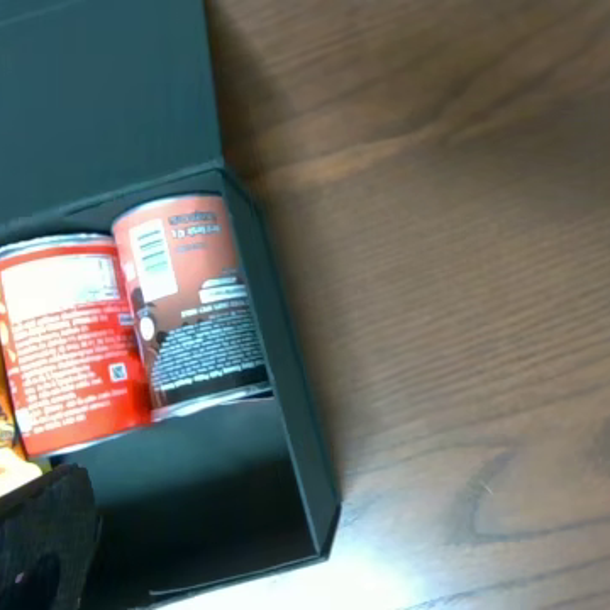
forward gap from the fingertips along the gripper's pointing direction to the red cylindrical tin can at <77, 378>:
5.8 in
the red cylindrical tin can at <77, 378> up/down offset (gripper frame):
Down: 2.7 in
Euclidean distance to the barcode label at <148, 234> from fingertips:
8.0 in
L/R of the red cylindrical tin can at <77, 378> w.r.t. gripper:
Left
